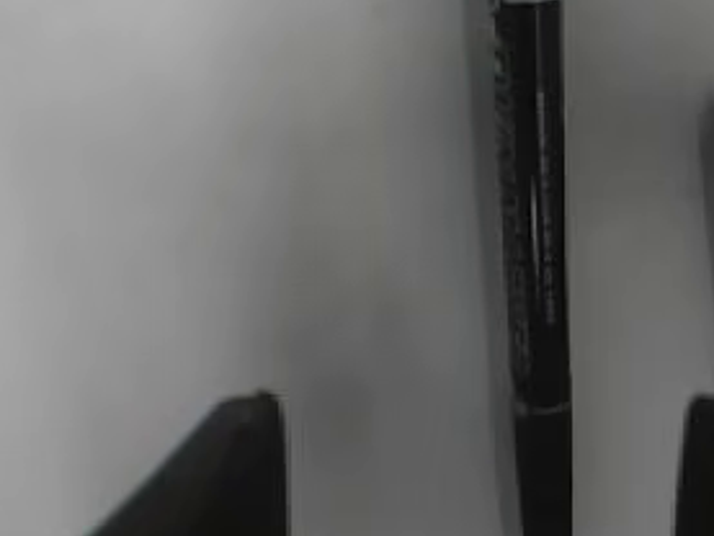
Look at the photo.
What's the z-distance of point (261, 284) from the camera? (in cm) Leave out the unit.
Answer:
19.3
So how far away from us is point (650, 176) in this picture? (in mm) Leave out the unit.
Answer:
190
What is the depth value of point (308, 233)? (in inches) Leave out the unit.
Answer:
7.5
